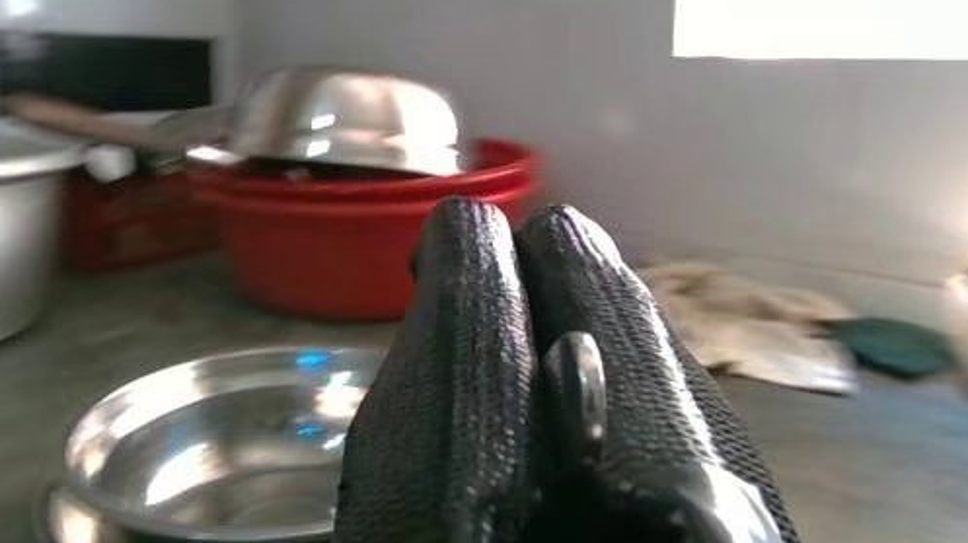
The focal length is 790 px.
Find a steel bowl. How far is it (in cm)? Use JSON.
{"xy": [308, 111], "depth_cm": 59.1}
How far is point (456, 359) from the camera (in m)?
0.064
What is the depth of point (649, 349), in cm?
6.6
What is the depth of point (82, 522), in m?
0.252
